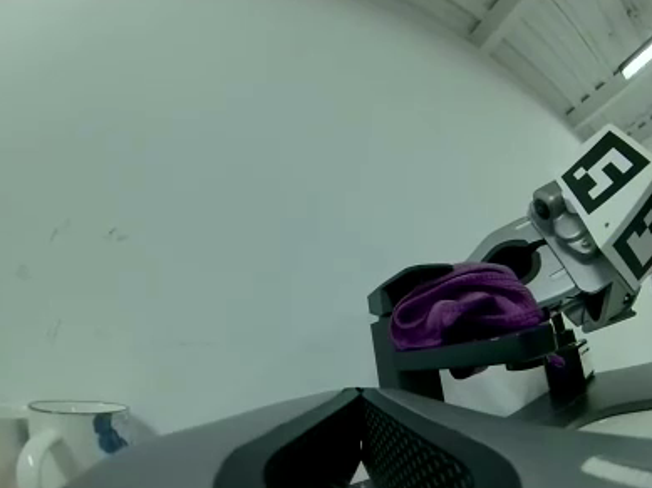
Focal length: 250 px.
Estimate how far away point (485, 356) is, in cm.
12.7
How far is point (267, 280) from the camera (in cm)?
24.5
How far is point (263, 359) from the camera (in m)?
0.217
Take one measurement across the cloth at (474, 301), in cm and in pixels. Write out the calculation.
Real span ≈ 9.9 cm
Edges: (390, 314), (530, 293)
Span in the image = √((530 - 390)² + (314 - 293)²) = 142 px
